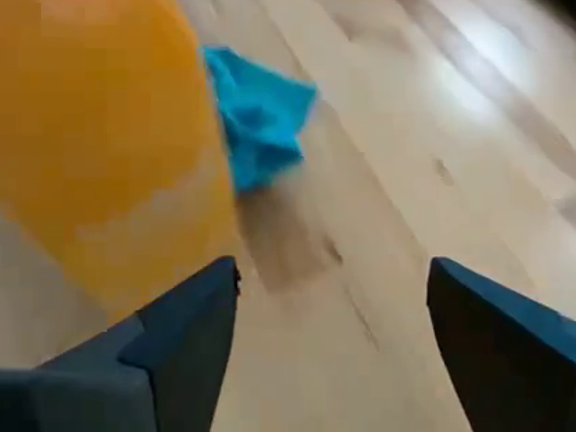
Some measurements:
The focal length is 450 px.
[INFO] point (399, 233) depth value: 26.5 cm
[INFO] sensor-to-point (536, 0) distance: 38.6 cm
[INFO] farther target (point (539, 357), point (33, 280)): Point (33, 280)
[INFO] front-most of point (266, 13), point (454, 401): Point (454, 401)
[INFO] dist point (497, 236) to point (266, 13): 25.5 cm
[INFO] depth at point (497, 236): 26.5 cm
